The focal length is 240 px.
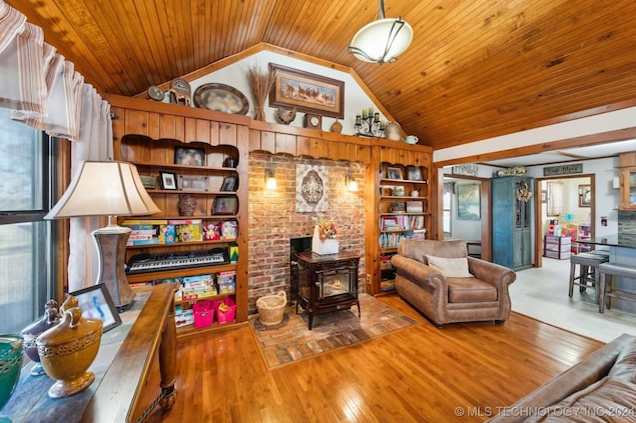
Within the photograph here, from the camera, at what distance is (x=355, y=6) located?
94.0 inches

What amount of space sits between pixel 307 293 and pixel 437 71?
122 inches

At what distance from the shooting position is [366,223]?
379 centimetres

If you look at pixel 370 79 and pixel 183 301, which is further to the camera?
pixel 370 79

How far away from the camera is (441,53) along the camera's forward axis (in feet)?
9.05

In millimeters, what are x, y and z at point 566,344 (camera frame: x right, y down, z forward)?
(2474, 1326, 2417)

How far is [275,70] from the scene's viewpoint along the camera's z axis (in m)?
3.10

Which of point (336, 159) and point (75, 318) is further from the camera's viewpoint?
point (336, 159)

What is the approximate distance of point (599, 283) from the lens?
3217 mm

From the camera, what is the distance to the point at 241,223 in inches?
106

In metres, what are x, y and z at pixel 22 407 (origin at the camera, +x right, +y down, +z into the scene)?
(-0.85, 0.56, 0.70)

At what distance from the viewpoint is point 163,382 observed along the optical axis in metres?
1.65

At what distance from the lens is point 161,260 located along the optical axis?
2.44 m

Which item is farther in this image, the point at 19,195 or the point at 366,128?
the point at 366,128

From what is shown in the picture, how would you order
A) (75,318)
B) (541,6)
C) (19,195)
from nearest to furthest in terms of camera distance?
(75,318) < (19,195) < (541,6)

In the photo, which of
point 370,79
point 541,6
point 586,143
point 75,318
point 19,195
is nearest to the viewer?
point 75,318

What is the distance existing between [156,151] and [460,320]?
3.82 meters

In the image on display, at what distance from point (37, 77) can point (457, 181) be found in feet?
24.3

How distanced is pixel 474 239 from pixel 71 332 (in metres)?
7.20

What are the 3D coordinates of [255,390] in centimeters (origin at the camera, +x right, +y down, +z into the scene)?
(-47, 135, 182)

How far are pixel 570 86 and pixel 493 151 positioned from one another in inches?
39.5

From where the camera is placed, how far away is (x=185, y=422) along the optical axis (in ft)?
5.09

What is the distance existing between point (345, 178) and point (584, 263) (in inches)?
144
